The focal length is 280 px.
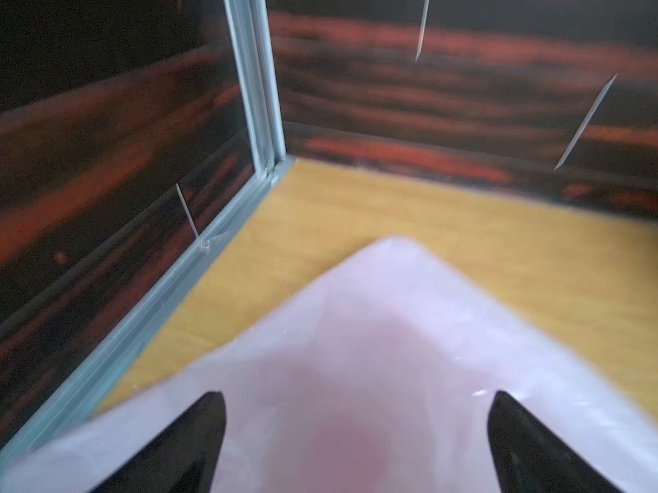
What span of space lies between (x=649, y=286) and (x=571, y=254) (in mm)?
79

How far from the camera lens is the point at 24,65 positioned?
0.706ft

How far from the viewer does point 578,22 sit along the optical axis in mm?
281

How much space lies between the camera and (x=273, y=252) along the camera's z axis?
1.086 feet

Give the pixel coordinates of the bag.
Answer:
(373, 333)

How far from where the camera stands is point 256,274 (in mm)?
309

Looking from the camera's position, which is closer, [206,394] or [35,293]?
[206,394]

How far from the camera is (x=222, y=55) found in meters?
0.387

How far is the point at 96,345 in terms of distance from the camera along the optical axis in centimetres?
30.1

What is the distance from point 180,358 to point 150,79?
0.850 feet

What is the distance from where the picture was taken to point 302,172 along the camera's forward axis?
1.485 ft

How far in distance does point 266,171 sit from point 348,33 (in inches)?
9.20

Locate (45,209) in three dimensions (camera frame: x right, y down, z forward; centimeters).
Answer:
(-22.3, -2.7, 24.2)

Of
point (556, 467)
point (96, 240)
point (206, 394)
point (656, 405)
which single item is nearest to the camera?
point (556, 467)

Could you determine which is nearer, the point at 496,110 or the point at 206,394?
the point at 206,394

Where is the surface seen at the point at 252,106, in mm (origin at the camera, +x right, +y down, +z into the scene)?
(-117, -207, 453)

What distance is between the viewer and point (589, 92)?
313 mm

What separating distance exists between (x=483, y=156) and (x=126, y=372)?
0.487m
